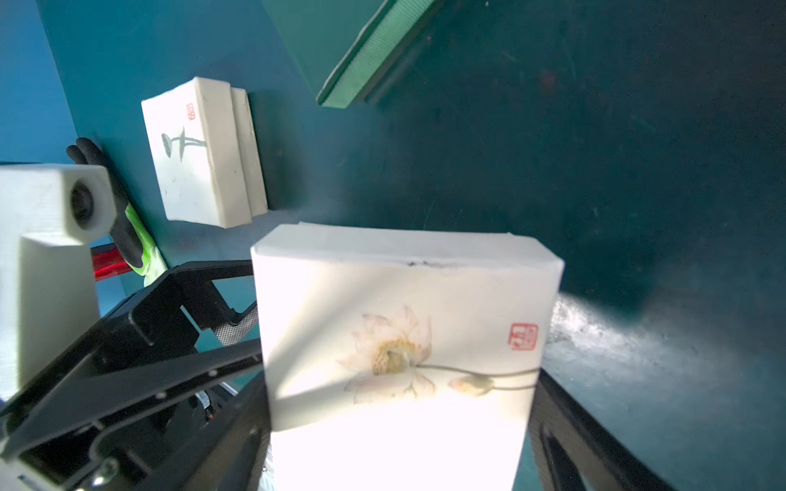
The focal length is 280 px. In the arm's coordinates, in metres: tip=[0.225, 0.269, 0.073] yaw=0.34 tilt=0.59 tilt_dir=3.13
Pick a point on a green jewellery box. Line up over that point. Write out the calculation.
Green jewellery box: pixel (345, 38)
Where the gripper would land: (393, 394)
Error right in the image ≈ -0.040 m
Error up in the image ≈ 0.115 m
Image right, in the arm's axes = (cos(yaw), sin(yaw)) = (cos(0.34), sin(0.34)) = (0.943, 0.333)
Image up, in the arm's axes = (-sin(yaw), cos(yaw)) = (-0.333, 0.943)
Move = error right × image right + error up × image up = -0.040 × (0.943, 0.333) + 0.115 × (-0.333, 0.943) = (-0.076, 0.095) m
Target = tip + move = (0.225, 0.269) + (-0.076, 0.095) = (0.149, 0.364) m
Length of the move = √((-0.076)² + 0.095²) = 0.122 m
Lined up before the move (within 0.02 m)? 0.122 ≥ 0.02, so no
